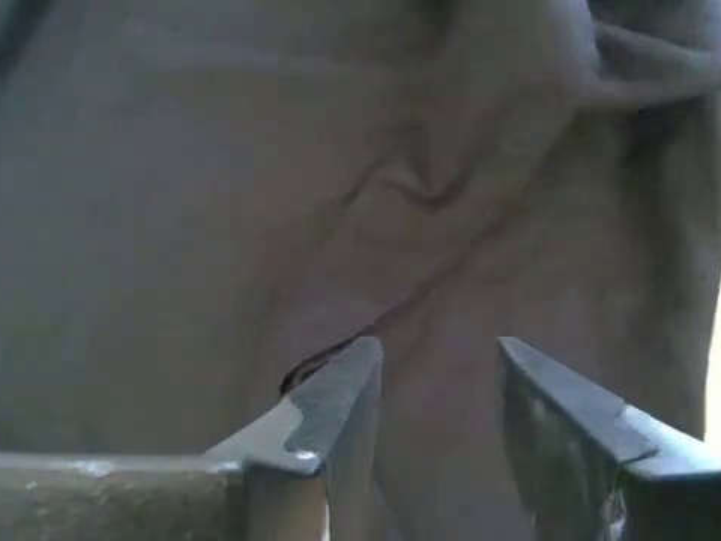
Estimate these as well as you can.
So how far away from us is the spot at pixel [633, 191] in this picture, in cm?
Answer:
21.6 cm
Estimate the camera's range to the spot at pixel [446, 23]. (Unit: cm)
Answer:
23.6 cm
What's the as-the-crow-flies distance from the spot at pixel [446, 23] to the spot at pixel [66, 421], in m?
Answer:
0.249 m
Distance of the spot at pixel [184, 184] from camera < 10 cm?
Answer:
no
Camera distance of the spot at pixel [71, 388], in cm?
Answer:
21.0 cm
